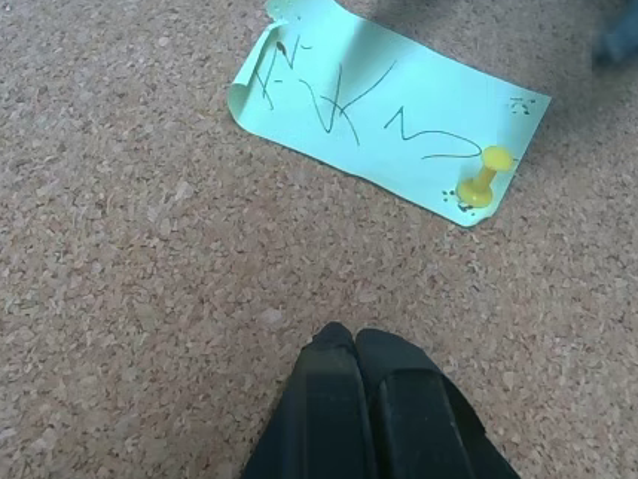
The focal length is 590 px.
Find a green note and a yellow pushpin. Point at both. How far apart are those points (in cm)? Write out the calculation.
Green note: pixel (330, 87), depth ≈ 14.4 cm
Yellow pushpin: pixel (473, 191), depth ≈ 12.9 cm
Offset across the image ≈ 4.2 cm
Depth offset = 14.4 − 12.9 = 1.5 cm
Total distance = √(offset across the image² + depth offset²) = √(4.2² + 1.5²) = 4.5 cm
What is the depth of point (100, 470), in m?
0.092
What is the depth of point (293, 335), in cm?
10.8
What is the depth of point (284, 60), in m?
0.148
